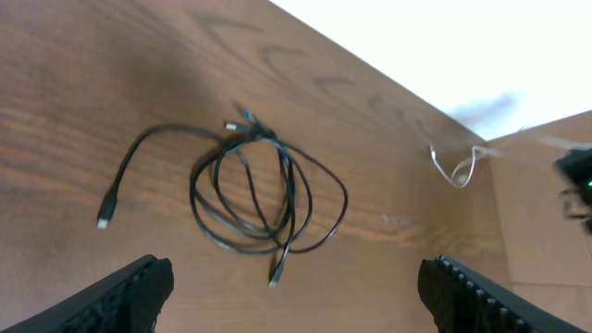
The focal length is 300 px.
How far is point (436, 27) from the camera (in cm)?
51.2
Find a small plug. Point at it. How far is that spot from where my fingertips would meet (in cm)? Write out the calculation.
Where the fingertips would meet: at (295, 273), depth ~ 9.5 cm
Small plug: at (109, 200), depth ~ 26.9 cm
Ahead = object depth - fingertip depth = 26.9 - 9.5 = 17.4 cm
Right of the fingertips ~ -16.9 cm
Down from the fingertips ~ -0.3 cm
Straight-line distance = sqrt(ahead**2 + right**2 + down**2) = sqrt(17.4**2 + (-16.9)**2 + (-0.3)**2) = 24.3 cm
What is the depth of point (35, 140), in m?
0.25
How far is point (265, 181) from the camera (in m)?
0.38
